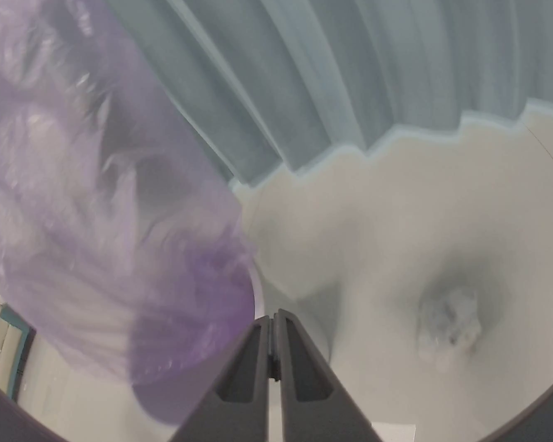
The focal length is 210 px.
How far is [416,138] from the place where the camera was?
488 millimetres

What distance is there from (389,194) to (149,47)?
2.285 feet

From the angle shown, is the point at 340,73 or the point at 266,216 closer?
the point at 340,73

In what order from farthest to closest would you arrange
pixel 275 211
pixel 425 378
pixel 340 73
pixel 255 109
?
pixel 275 211 > pixel 255 109 > pixel 340 73 > pixel 425 378

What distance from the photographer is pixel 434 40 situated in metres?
0.266

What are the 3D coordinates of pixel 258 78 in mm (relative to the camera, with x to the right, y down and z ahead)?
(-43, -332, 438)

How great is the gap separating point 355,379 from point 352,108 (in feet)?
1.741

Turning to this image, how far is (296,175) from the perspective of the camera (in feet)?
2.218

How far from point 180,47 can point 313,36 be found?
34.8cm

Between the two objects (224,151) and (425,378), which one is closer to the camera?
(425,378)

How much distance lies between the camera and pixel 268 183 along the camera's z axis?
0.735m

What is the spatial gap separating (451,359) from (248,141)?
69.7 centimetres

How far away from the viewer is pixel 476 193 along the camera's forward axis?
0.326 m

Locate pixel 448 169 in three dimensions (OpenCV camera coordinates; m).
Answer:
(0.384, -0.111, 0.389)

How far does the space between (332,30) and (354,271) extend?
47.5 centimetres

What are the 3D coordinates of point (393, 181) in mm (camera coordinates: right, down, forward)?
(275, -91, 460)

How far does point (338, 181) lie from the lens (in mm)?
559

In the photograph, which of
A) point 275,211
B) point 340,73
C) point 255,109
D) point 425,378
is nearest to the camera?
point 425,378

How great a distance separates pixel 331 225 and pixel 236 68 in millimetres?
417

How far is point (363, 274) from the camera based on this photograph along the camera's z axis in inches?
14.93

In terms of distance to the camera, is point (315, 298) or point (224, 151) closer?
point (315, 298)

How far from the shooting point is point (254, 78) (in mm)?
435

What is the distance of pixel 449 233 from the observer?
1.066 ft
